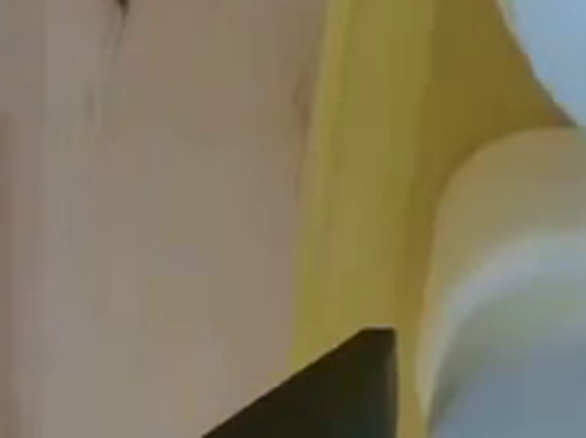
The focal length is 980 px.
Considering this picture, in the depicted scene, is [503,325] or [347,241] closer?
[503,325]

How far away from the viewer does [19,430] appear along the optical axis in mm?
209

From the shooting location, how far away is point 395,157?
0.561 feet

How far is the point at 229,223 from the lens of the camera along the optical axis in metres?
0.182

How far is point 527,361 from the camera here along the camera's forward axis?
0.103 meters

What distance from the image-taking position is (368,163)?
0.566 ft

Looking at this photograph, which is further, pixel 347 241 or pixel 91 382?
pixel 91 382

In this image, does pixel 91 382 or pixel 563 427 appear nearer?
pixel 563 427

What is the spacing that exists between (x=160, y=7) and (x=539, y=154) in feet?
0.222

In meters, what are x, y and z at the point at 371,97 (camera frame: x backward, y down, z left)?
(-0.168, -0.021, -0.014)

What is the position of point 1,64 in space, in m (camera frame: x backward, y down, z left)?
(-0.179, -0.027, 0.048)

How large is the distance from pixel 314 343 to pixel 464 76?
0.194ft

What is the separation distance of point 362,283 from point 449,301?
5.9cm

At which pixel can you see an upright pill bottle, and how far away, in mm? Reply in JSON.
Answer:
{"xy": [551, 406], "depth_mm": 104}

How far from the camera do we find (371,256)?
0.179 meters

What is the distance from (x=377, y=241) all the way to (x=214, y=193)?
0.099ft

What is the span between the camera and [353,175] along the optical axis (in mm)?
174

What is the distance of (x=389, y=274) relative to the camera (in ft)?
0.588
